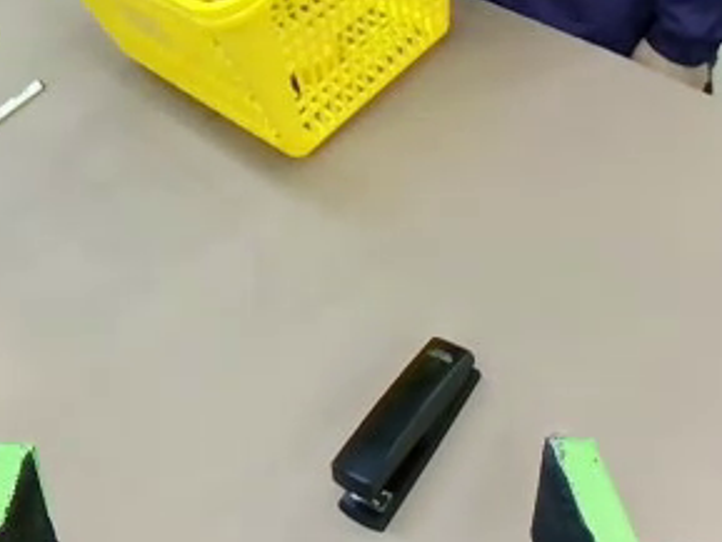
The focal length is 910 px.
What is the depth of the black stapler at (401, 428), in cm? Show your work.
Physical size ≈ 12.0 cm
Edge pixels: (347, 516), (452, 346)
Size in the image = √((452 − 347)² + (516 − 346)²) = 200 px
Distance from the camera = focal length × physical size ÷ size in the image = 910 × 12.0 ÷ 200 = 54.6 cm
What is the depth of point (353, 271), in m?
0.641
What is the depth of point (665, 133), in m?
0.633
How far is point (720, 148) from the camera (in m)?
0.608
